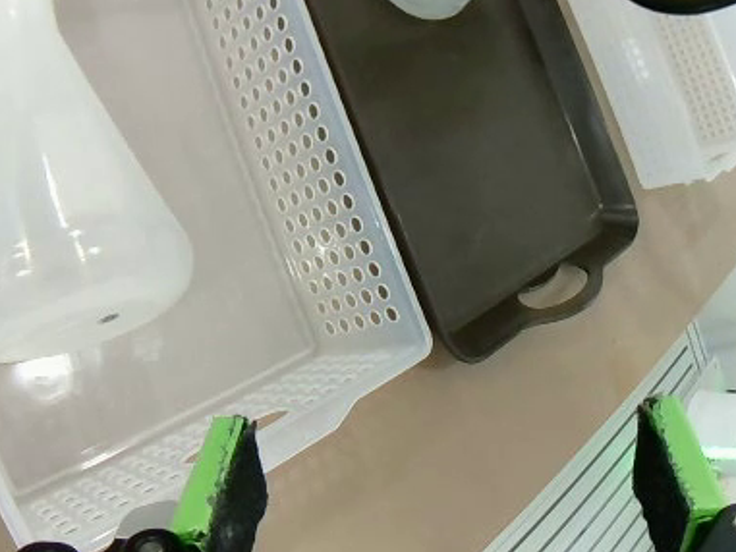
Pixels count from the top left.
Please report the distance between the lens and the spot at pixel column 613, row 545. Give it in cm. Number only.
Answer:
77.7
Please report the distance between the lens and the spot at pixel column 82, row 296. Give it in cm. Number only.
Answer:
23.9
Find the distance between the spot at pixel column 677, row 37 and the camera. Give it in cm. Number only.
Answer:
75.1
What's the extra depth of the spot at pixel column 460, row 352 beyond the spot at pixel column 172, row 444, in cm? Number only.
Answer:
11.0
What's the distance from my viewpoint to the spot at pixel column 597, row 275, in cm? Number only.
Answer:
52.5
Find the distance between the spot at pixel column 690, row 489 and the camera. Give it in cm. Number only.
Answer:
10.5
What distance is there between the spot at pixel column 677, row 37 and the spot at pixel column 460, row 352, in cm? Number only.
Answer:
56.1
